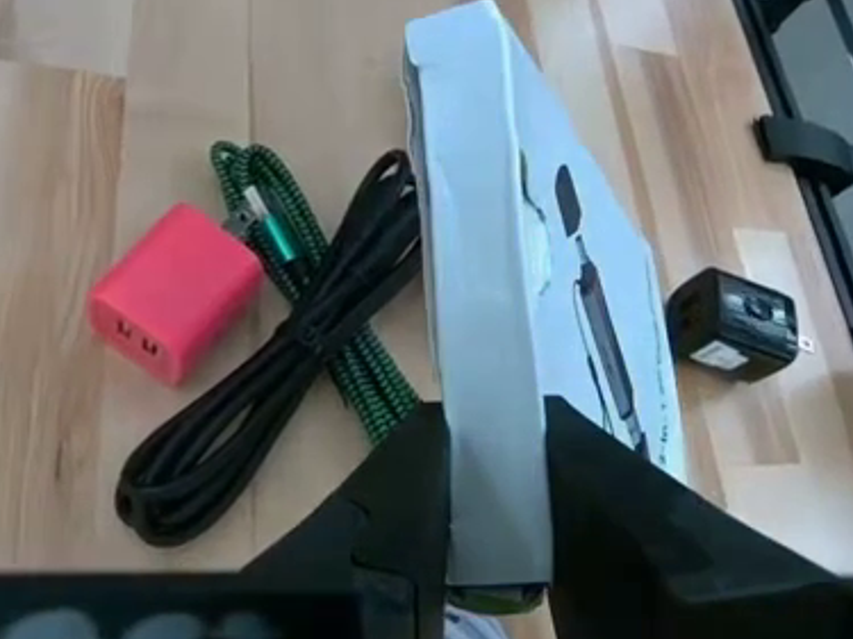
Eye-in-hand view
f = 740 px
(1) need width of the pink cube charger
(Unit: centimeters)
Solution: 3.3
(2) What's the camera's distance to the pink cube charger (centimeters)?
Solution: 20.4
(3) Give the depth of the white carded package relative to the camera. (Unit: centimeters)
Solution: 10.6
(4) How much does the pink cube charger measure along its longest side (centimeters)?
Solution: 4.6
